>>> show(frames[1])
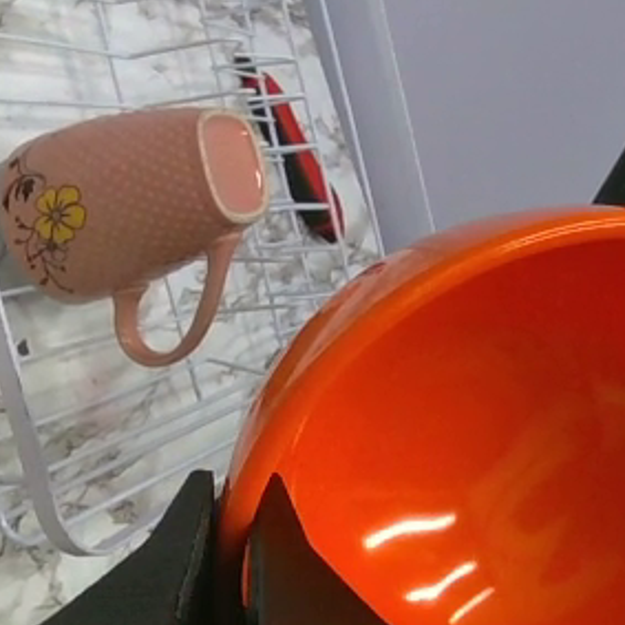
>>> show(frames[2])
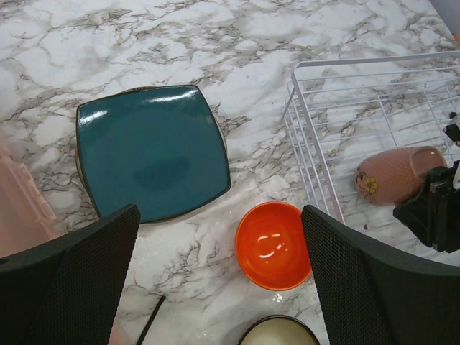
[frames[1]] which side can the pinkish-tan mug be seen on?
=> left
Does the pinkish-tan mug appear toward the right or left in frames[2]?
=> right
